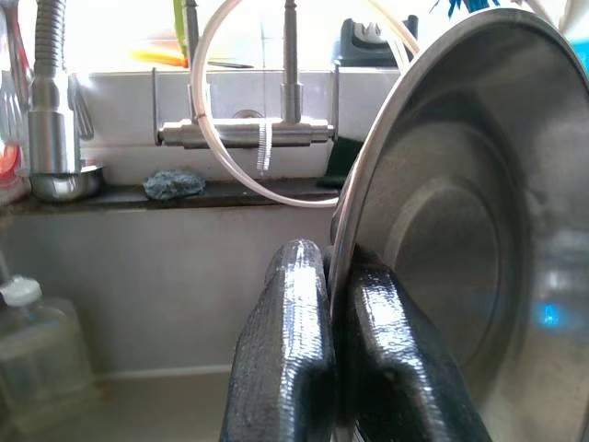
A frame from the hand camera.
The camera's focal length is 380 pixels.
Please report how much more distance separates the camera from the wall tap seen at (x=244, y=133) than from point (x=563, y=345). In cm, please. 23.0
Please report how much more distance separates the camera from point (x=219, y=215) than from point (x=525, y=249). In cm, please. 24.5
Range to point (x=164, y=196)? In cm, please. 38.7
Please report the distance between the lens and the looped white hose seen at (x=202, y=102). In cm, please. 36.0
